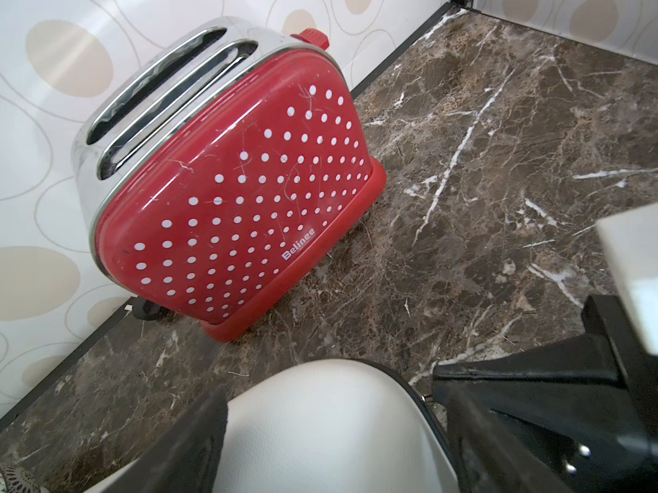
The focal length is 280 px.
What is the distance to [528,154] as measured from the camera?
1.048ft

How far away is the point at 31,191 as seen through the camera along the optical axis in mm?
293

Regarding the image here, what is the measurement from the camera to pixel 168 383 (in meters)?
0.336

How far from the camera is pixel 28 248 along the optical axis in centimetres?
31.9

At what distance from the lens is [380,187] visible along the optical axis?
13.09 inches

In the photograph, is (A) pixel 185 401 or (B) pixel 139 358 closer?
(A) pixel 185 401

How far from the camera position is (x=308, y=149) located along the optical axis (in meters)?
0.239

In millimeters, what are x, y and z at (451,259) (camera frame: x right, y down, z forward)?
(134, 13, 299)

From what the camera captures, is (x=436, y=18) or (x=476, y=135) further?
(x=436, y=18)

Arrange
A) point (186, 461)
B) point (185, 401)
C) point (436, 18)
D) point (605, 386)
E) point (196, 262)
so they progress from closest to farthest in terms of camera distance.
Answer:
point (186, 461), point (605, 386), point (196, 262), point (185, 401), point (436, 18)

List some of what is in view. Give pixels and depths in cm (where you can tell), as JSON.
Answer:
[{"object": "shell", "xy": [330, 418]}, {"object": "red dotted toaster", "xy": [236, 205], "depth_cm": 22.4}]

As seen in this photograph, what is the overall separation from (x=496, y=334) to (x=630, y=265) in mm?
218

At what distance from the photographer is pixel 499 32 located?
403mm

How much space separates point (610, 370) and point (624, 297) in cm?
6.1

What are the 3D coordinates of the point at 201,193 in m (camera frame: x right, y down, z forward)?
(-0.092, -0.036, 0.203)

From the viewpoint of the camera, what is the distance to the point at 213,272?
249 millimetres

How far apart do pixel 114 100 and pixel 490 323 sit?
0.401 metres

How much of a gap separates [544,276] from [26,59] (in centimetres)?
50.1
